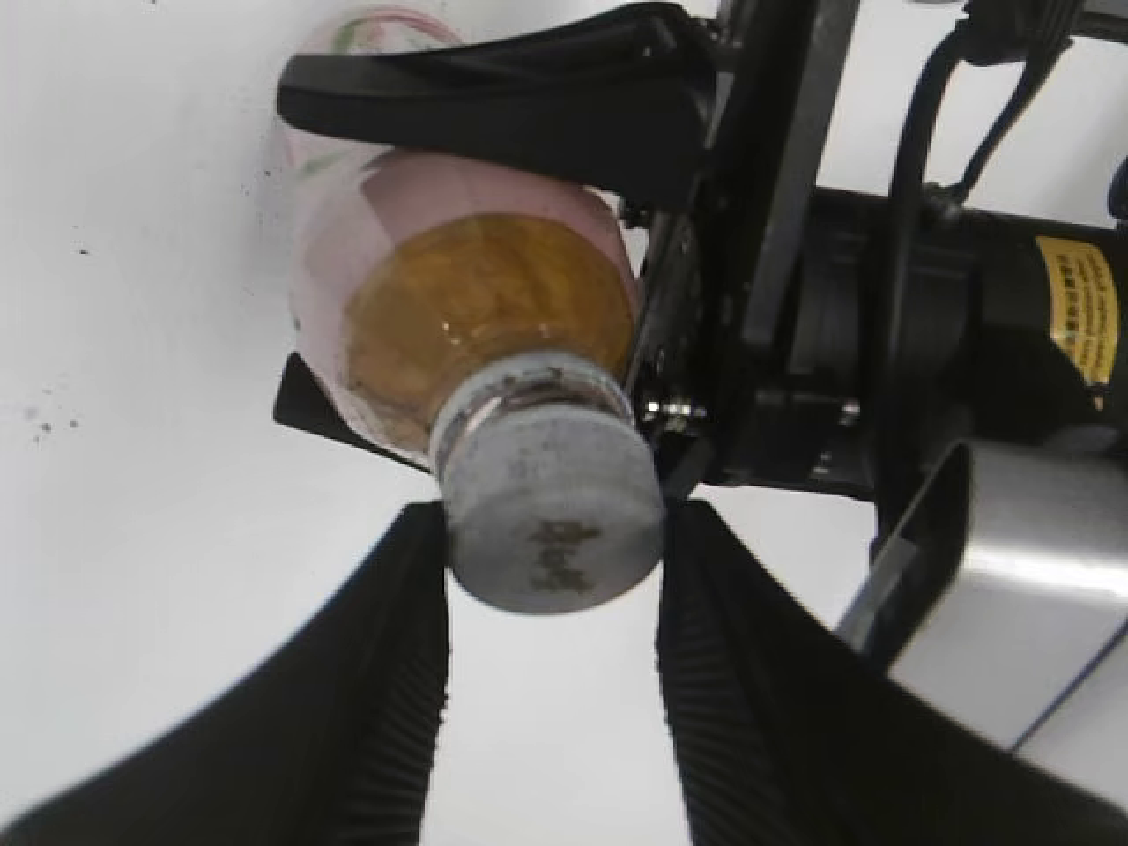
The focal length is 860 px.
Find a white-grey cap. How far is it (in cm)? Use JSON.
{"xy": [541, 462], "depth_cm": 10.6}
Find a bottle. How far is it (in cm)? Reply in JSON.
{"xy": [464, 300], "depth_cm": 13.5}
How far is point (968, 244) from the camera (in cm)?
16.2
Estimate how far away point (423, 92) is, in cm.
14.5
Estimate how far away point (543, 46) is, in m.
0.161
